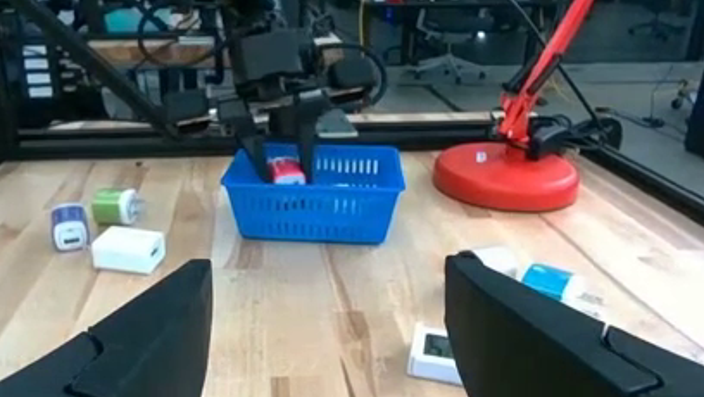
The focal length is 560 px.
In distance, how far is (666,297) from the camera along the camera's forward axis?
17.22 inches

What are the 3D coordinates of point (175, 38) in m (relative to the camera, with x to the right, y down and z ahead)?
(-0.527, -0.475, 1.612)

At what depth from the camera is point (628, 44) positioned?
496.4cm

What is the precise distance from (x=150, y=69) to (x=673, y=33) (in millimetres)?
4631

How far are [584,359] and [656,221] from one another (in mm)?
554

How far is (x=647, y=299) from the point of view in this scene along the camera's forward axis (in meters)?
0.434

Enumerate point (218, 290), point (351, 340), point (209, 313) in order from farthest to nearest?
point (218, 290), point (351, 340), point (209, 313)

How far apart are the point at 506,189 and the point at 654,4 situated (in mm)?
5074

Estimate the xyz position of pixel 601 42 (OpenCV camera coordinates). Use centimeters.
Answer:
(209.3, -132.6, 499.0)

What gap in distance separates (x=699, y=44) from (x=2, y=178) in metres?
5.383

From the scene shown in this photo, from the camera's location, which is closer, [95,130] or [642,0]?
[95,130]

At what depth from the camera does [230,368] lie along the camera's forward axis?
0.337 metres

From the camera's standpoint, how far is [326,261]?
46.4cm

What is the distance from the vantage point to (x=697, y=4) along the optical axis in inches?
185.97

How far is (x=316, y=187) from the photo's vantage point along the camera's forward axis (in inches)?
17.99

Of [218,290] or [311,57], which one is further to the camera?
[311,57]

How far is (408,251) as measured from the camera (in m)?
0.486

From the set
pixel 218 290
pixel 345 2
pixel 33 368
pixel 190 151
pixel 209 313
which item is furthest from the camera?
pixel 345 2

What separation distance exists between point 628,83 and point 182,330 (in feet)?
17.132

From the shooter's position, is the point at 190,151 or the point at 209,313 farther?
the point at 190,151

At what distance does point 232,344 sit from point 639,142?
146.45 inches

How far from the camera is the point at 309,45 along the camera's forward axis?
0.441m

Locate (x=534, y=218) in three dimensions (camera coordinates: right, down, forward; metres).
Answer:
(0.171, 0.019, 0.558)
